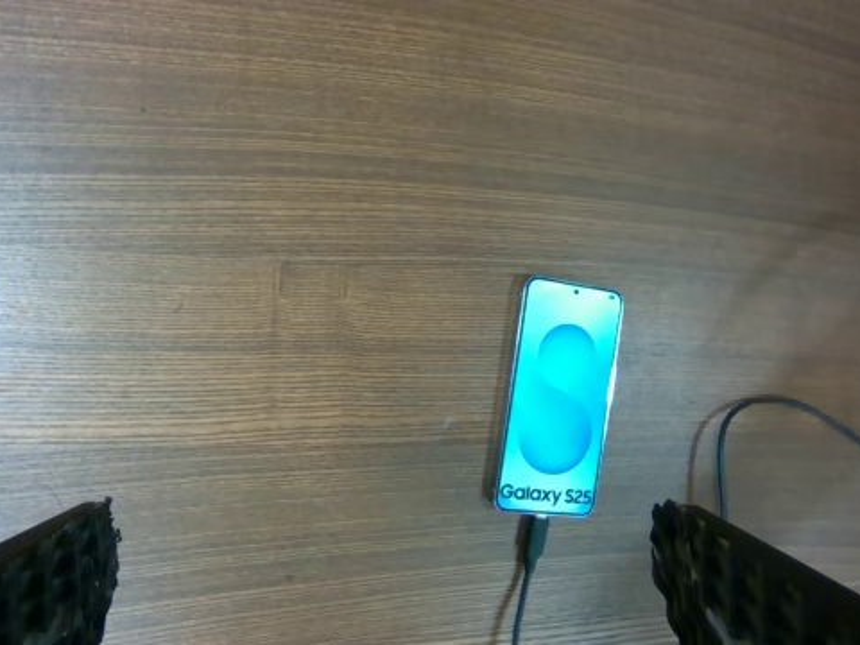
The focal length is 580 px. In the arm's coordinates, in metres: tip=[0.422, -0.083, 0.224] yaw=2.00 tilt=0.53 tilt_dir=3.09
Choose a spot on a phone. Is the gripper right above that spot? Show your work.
Phone: at (561, 386)
Spot straight below the gripper: (284, 385)
Error right in the picture ≈ 0.170 m
Error up in the picture ≈ -0.003 m
Picture right, in the arm's axes = (cos(yaw), sin(yaw)) = (cos(2.00), sin(2.00)) = (-0.416, 0.909)
Picture up, in the arm's axes = (-sin(yaw), cos(yaw)) = (-0.909, -0.416)
Move = error right × picture right + error up × picture up = 0.170 × (-0.416, 0.909) + (-0.003) × (-0.909, -0.416) = (-0.068, 0.156) m
Goal = tip + move = (0.422, -0.083) + (-0.068, 0.156) = (0.354, 0.073) m
Distance to move = √((-0.068)² + 0.156²) = 0.170 m
Lined up (within 0.02 m)? 0.170 ≥ 0.02, so no
